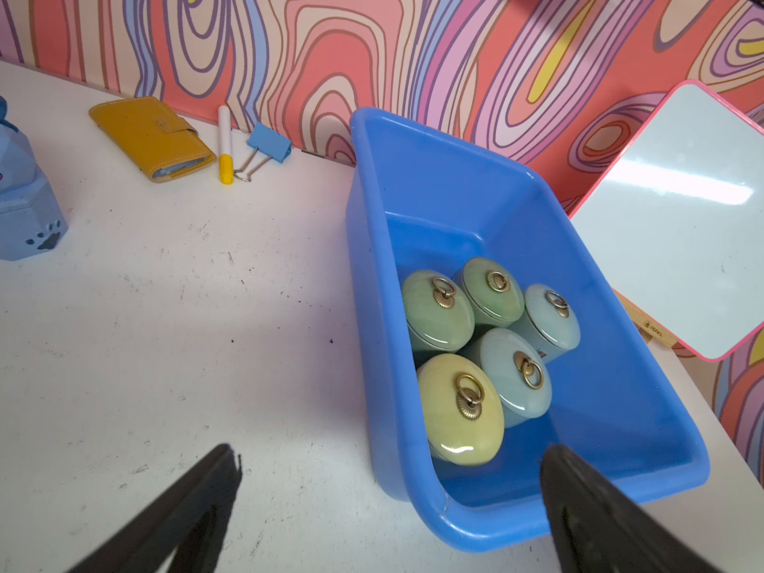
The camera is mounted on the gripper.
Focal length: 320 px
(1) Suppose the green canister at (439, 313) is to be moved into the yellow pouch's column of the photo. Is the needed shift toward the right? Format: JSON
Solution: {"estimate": "no"}
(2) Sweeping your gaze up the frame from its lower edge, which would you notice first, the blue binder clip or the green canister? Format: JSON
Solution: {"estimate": "the green canister"}
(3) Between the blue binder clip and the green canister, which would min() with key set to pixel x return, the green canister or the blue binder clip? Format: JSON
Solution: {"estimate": "the blue binder clip"}
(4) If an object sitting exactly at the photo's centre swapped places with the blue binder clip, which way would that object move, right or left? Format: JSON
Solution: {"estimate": "left"}
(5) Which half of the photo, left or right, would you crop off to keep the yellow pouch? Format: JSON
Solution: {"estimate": "right"}
